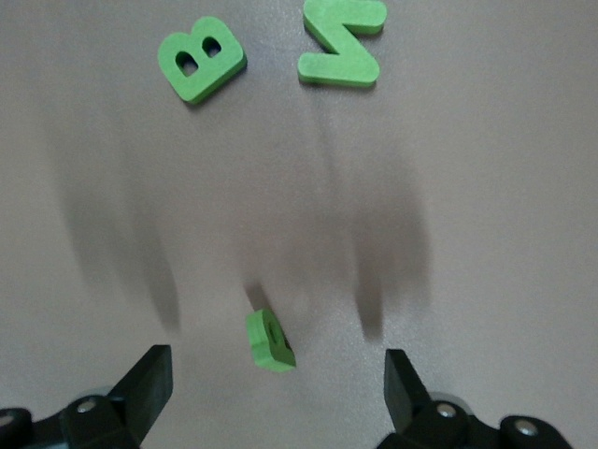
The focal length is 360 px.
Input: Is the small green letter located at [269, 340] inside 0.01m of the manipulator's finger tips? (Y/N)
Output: N
